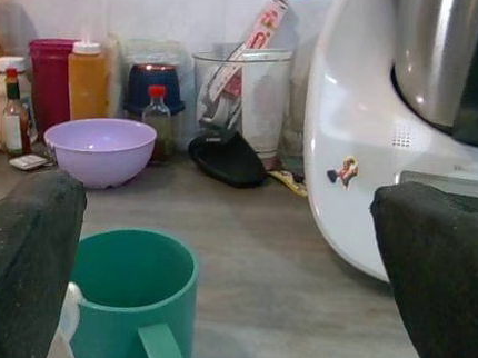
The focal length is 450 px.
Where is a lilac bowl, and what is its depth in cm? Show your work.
Location: (103, 151)
Opposite edges: (56, 153), (150, 153)
Size in pixels = 150 - 56 = 94 px
True size ≈ 11.1 cm
Distance from the camera = focal length × true size / size in pixels = 450 × 11.1 / 94 = 53.1 cm
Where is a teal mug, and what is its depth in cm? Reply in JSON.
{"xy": [128, 317], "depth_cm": 21.3}
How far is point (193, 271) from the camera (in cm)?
24.0
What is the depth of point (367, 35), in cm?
45.7
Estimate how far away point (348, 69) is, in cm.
44.6
